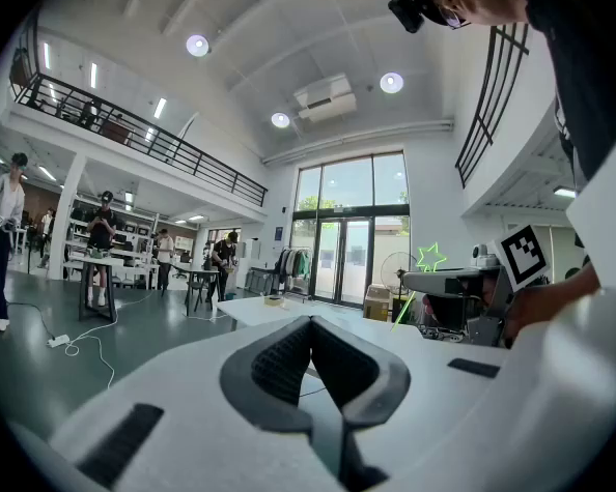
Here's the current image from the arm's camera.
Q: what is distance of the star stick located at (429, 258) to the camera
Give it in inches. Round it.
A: Approximately 118 inches.
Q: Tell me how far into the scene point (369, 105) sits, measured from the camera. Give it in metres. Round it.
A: Approximately 3.56 metres.
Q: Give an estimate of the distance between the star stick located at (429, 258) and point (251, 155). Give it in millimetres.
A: Approximately 6463 millimetres.
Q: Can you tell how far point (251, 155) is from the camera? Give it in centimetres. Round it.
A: Approximately 516 centimetres.
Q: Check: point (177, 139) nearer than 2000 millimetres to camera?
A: Nope.
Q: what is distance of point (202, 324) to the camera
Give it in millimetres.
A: Approximately 2005 millimetres.
